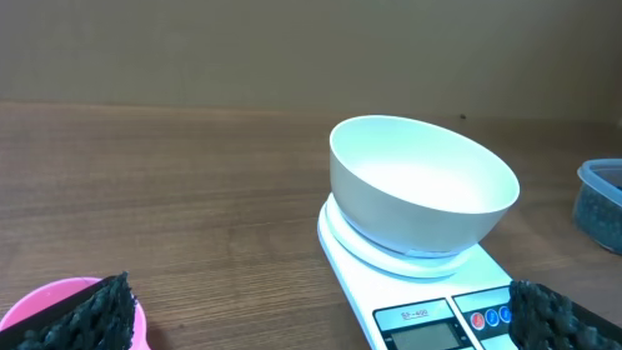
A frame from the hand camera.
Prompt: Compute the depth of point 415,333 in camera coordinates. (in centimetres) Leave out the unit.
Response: 29.4

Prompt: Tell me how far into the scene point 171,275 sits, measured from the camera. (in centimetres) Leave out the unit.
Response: 33.0

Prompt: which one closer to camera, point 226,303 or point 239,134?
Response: point 226,303

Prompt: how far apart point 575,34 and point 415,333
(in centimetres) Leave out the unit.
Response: 74.4

